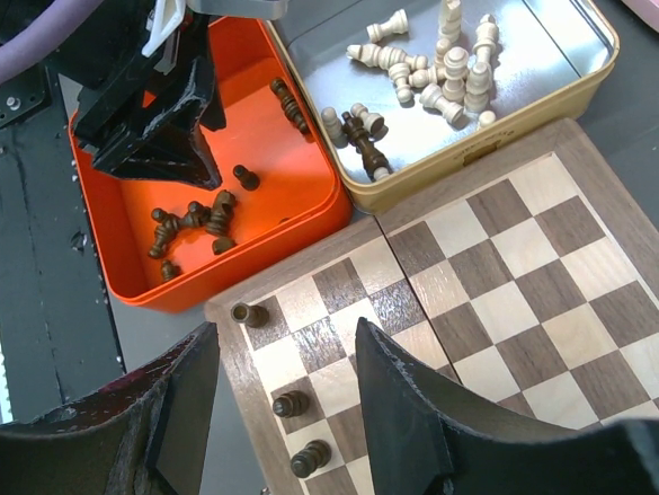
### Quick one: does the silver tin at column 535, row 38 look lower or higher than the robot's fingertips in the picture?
Higher.

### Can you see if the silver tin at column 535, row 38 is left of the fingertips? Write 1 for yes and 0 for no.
0

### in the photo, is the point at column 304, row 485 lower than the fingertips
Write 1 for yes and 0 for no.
1.

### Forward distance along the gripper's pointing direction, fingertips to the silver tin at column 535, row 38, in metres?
0.26 metres.

